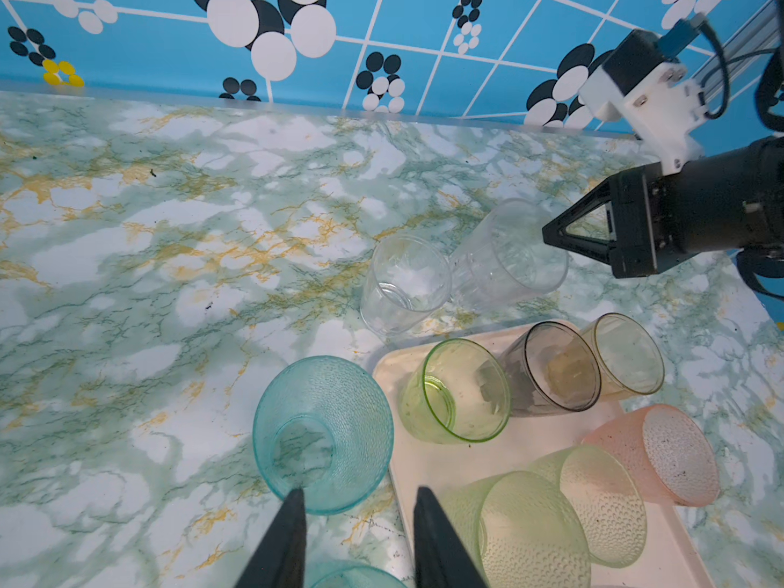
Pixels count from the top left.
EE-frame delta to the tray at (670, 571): Right by 0.286 m, then down by 0.269 m, then forward by 0.124 m.
